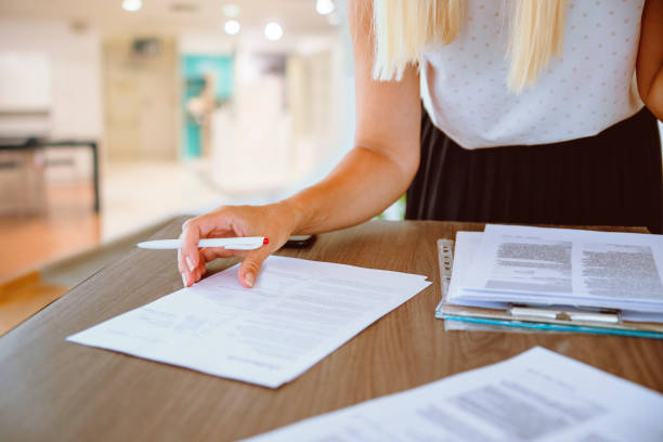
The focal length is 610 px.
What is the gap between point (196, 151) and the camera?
1420 centimetres

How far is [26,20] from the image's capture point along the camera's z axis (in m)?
9.51

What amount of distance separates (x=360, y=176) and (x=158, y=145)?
47.1 feet

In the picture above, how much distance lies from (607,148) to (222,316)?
730 mm

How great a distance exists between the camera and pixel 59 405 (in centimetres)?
39

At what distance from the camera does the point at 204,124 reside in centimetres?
1369

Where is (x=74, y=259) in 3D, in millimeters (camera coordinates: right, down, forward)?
(-1962, 293, 4672)

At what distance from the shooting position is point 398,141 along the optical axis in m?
0.88

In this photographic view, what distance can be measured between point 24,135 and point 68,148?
0.64 m

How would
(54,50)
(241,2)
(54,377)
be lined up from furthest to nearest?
(54,50) > (241,2) > (54,377)

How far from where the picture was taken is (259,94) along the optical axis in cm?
564

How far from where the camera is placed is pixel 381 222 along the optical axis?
907mm

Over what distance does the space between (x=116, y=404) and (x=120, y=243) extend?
17.0 feet

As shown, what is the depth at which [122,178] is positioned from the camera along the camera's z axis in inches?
400

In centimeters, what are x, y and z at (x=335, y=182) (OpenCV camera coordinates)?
(1, -5, 81)

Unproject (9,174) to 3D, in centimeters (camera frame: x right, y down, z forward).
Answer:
(-428, -61, 814)

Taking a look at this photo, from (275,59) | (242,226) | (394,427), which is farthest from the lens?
(275,59)

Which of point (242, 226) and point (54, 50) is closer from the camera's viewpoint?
point (242, 226)

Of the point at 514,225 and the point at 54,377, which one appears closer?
the point at 54,377

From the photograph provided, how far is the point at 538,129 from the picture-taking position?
0.92 meters

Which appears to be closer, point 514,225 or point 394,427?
point 394,427

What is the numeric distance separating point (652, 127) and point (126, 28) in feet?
38.0

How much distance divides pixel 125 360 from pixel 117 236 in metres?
5.31
